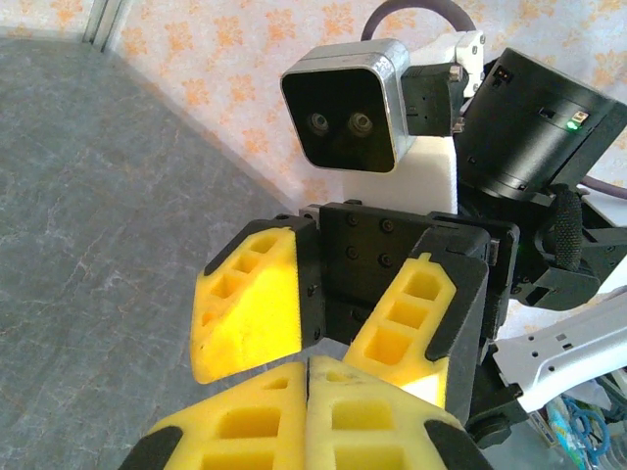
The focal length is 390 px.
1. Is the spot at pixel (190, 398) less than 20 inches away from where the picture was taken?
yes
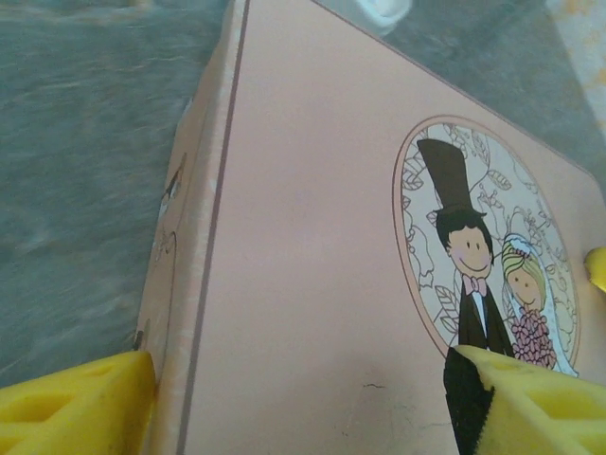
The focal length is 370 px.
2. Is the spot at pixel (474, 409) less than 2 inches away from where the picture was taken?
no
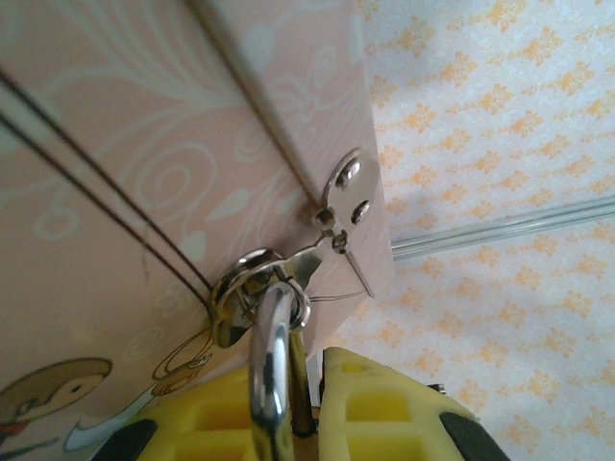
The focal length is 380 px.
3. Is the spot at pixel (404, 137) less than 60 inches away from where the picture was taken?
yes
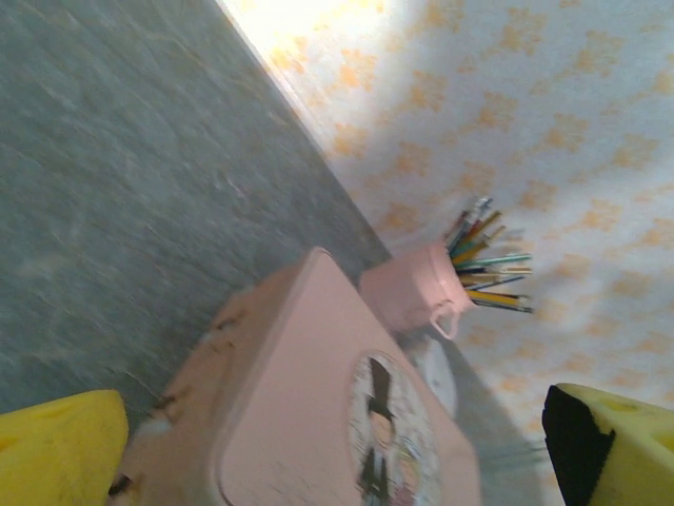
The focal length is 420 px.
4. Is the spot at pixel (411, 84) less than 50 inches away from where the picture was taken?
yes
